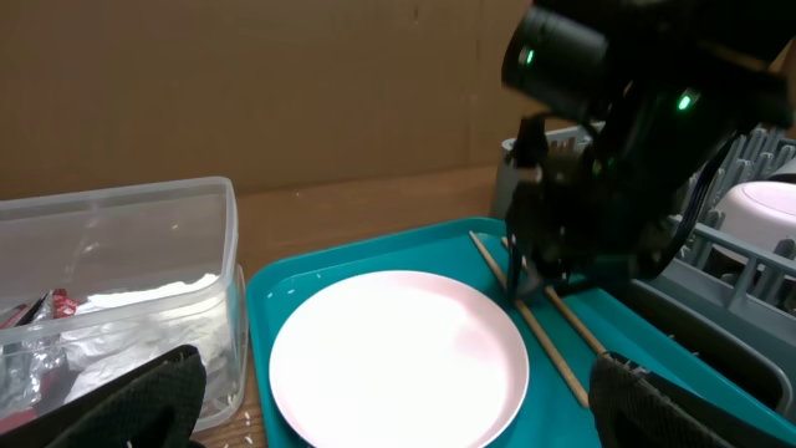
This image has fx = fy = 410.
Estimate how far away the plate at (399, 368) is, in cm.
29.5
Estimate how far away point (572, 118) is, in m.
0.239
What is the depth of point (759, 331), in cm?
27.9
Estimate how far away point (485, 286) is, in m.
0.394
